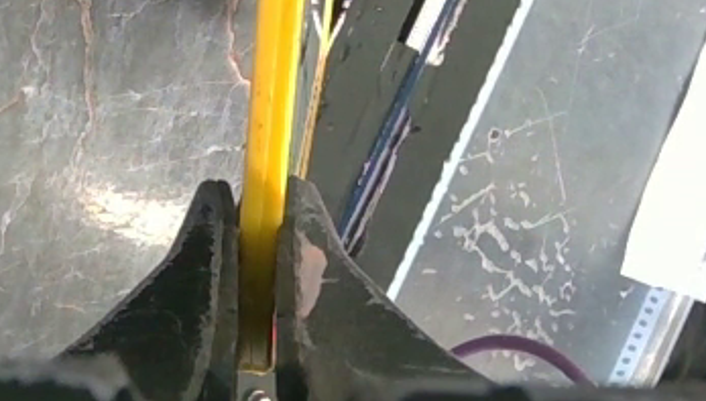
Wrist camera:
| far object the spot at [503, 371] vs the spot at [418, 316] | the spot at [503, 371] |
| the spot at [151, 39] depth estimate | 0.29 m |
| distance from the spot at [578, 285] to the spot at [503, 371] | 0.09 m |
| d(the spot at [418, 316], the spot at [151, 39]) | 0.25 m |
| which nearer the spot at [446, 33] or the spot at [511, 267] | the spot at [446, 33] |
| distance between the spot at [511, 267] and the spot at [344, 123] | 0.20 m |
